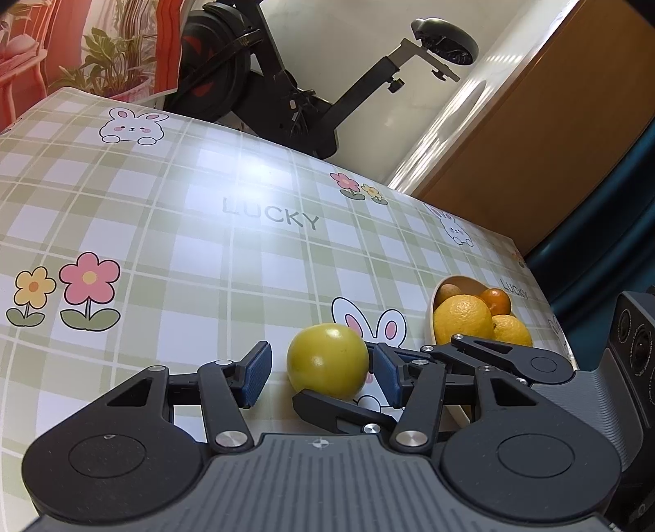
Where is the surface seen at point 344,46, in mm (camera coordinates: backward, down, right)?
(-935, -884, 95)

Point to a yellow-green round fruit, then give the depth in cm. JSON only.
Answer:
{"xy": [327, 360], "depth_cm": 14.7}

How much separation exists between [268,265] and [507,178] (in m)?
0.584

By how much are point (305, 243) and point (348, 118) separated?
105.9 cm

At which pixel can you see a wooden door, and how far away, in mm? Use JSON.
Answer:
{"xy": [532, 122], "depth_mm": 448}

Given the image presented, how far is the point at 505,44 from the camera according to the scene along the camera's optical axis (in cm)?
60.0

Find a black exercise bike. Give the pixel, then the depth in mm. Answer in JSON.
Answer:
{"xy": [286, 94], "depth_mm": 688}

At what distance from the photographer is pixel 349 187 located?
359 mm

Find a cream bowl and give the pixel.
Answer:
(428, 323)

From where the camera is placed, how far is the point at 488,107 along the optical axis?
484 millimetres

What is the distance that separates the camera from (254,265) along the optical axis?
0.216 meters

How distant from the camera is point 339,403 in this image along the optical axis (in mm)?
131

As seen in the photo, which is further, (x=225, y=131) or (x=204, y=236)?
(x=225, y=131)

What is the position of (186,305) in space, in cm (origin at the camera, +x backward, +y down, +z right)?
(-17.1, 1.8, -8.0)

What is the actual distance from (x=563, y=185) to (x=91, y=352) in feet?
2.617

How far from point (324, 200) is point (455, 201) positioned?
444mm

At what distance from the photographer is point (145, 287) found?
0.163 metres

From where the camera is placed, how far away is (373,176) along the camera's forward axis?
126.3 centimetres

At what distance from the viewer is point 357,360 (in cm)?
15.2

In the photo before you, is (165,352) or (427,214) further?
(427,214)

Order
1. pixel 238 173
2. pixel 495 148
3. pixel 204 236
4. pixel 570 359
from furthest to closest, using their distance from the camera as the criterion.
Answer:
pixel 495 148, pixel 570 359, pixel 238 173, pixel 204 236
